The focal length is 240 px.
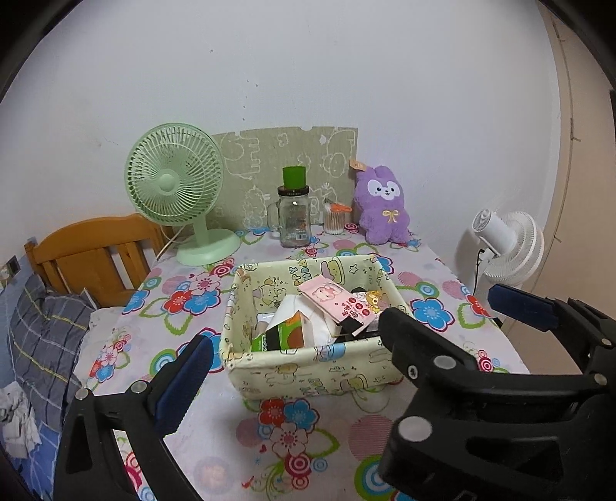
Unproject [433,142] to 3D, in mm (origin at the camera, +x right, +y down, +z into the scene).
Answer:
(381, -395, 584)

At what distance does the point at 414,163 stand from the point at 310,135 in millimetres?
323

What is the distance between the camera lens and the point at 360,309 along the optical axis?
0.26 meters

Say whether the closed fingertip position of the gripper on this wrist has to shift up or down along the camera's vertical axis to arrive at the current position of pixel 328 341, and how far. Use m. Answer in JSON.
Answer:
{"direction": "down", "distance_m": 0.043}

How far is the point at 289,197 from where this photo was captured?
0.51m

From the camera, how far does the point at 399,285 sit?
435 millimetres

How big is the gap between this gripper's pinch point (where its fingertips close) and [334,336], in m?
0.13

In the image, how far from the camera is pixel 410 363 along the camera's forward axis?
6.9 centimetres

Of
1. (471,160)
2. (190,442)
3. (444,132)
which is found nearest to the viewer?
(190,442)

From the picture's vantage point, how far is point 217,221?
656 mm

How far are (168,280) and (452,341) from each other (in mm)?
566

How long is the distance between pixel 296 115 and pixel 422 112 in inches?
14.76

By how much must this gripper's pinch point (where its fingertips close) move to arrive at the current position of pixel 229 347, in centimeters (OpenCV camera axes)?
(-7.5, 3.8, 7.3)

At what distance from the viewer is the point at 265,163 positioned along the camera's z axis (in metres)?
0.59

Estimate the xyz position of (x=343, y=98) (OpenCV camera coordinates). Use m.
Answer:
(0.089, -0.454, 0.507)

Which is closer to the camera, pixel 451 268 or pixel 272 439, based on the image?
pixel 272 439

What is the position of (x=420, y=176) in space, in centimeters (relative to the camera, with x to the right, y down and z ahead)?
(34.6, -29.2, 64.3)

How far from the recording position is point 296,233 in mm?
551

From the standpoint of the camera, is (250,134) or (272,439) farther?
(250,134)

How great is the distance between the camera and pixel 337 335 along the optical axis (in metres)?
0.24

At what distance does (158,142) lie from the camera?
0.32 m

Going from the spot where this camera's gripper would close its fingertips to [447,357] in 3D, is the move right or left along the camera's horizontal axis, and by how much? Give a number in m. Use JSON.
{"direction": "right", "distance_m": 0.042}

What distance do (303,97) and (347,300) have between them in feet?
1.76

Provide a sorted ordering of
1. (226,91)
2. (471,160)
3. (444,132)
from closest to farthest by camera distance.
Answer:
(226,91)
(444,132)
(471,160)

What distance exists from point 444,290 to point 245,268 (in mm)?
372

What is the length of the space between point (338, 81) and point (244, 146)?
1.024 feet

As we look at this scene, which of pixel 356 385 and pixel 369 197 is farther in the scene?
pixel 369 197
